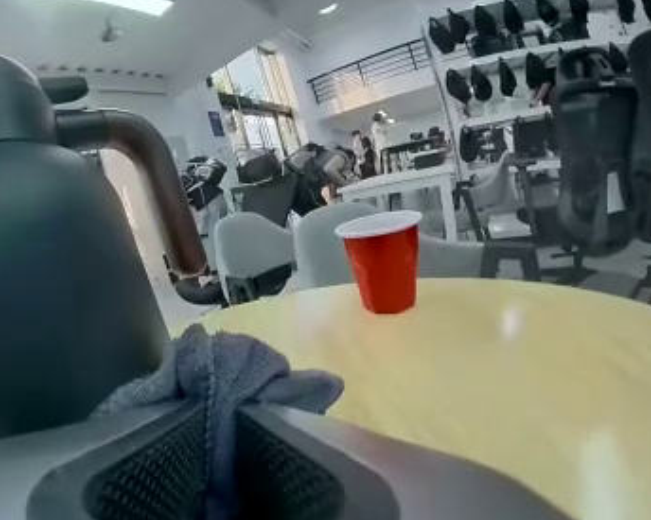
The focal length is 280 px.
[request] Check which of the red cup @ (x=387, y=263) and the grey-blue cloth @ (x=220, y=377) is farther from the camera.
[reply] The red cup
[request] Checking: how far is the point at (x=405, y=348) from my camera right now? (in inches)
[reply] Approx. 8.4 in
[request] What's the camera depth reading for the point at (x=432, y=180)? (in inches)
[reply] Approx. 56.7 in
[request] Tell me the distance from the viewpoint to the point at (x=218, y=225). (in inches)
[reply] Approx. 42.0 in
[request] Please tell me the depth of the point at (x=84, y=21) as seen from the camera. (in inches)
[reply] Approx. 60.5 in
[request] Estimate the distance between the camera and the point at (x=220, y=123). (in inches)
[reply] Approx. 178.9 in
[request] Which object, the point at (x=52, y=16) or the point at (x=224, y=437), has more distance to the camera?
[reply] The point at (x=52, y=16)
